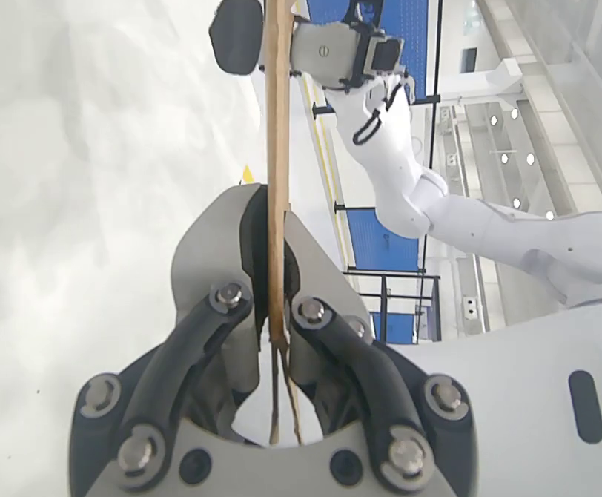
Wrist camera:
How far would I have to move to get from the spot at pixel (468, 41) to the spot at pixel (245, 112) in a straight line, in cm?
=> Approximately 657.0 cm.
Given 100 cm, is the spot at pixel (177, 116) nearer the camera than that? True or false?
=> True.
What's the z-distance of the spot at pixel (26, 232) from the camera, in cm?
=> 23.9 cm from the camera.
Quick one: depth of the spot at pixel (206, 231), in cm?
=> Around 10.9 cm.
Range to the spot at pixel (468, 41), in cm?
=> It's about 562.9 cm away.
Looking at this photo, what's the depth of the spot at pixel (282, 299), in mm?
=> Estimated at 111 mm.
